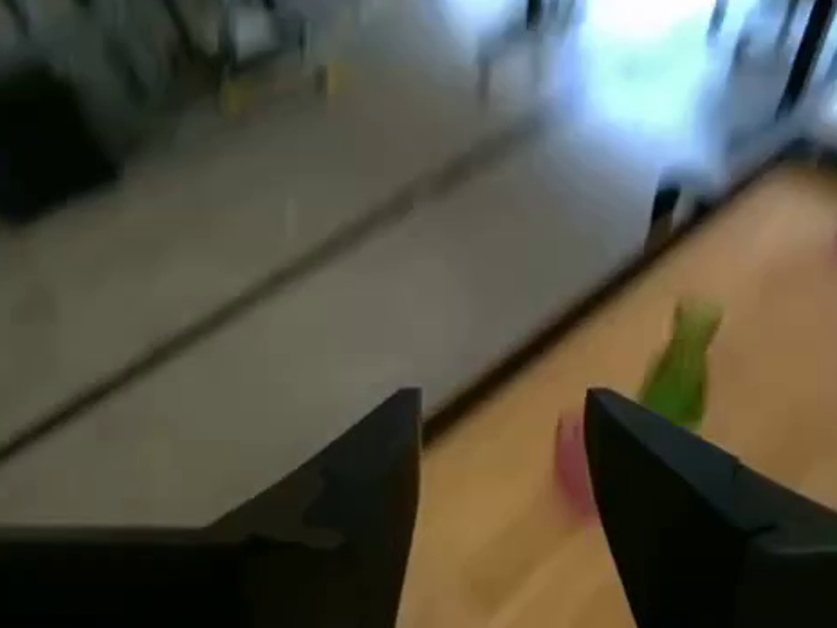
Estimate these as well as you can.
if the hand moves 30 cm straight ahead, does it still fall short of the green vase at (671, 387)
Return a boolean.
true
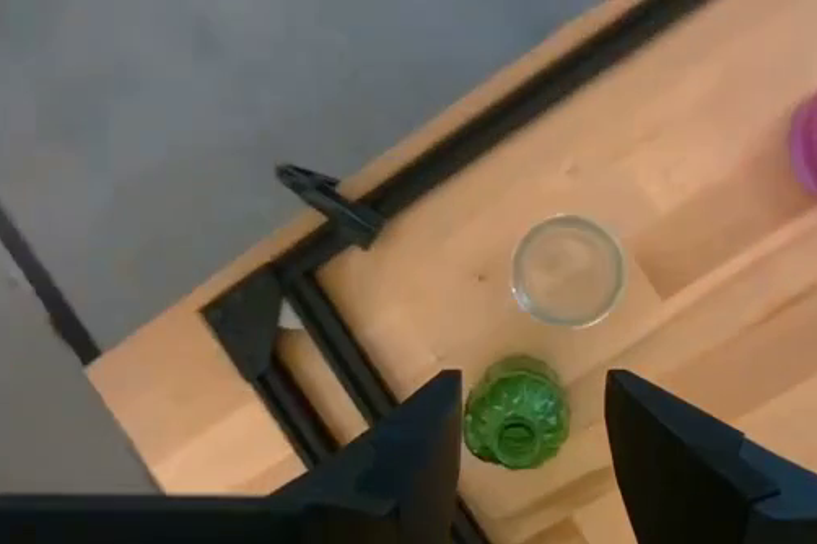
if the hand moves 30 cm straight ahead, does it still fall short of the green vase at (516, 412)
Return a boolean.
false
